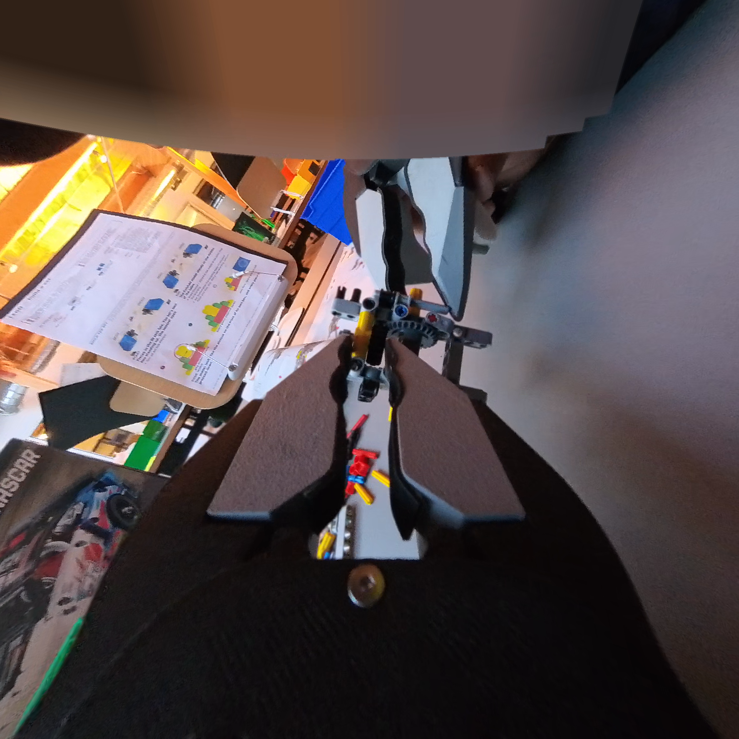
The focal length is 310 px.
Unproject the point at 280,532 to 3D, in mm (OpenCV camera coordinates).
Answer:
(-17, 32, 60)

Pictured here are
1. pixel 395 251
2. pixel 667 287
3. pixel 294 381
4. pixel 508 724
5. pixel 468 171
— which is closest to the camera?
pixel 508 724

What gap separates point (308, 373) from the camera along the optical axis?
0.349 ft

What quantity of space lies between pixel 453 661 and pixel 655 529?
10.2 cm

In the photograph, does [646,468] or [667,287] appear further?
[667,287]

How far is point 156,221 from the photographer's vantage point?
2.051ft

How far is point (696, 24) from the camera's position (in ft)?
0.61

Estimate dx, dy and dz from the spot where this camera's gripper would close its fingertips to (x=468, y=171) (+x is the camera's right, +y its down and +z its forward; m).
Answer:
(0.050, -0.085, 0.005)

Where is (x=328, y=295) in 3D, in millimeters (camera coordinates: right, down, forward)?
(-71, -128, 534)

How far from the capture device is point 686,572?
92mm

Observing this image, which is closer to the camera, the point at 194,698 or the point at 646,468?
the point at 194,698

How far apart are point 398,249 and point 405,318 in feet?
0.22

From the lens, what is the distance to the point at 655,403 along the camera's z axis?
4.59 inches

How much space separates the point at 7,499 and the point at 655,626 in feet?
1.97

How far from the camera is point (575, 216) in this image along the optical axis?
7.47 inches

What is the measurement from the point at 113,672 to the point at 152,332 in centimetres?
60.9

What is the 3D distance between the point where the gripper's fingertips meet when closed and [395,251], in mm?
76

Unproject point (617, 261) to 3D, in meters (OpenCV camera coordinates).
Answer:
(0.124, -0.054, 0.154)

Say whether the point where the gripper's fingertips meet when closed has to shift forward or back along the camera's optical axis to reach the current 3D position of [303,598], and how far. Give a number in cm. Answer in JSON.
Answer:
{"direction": "back", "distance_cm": 10.4}

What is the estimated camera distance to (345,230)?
54.5 centimetres

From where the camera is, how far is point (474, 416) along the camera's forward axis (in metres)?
0.09

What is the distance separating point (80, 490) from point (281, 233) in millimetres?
1910

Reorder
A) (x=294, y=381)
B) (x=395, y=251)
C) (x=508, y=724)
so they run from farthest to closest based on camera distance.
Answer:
(x=395, y=251)
(x=294, y=381)
(x=508, y=724)

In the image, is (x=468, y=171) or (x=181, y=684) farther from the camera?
(x=468, y=171)

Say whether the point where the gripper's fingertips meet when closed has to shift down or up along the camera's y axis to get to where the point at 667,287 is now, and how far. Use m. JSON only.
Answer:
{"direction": "up", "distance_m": 0.020}

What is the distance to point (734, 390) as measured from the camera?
0.10m

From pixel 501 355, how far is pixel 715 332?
0.09 metres
